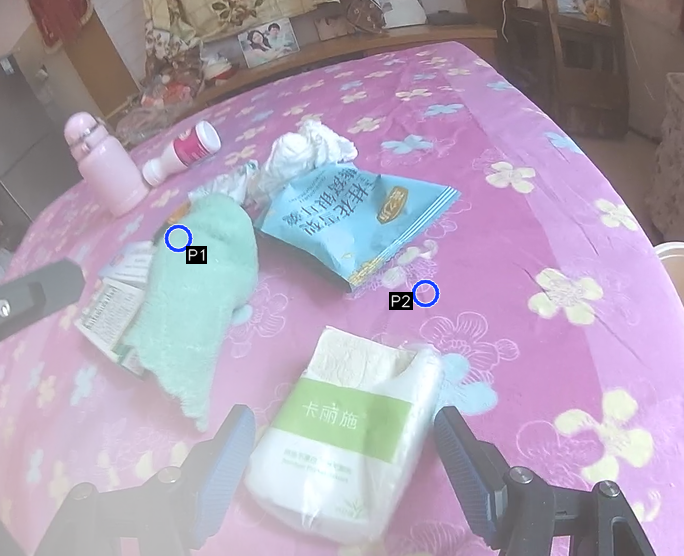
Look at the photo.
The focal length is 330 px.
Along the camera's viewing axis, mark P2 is 16cm out.
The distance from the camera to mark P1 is 16cm.
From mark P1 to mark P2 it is 13cm.
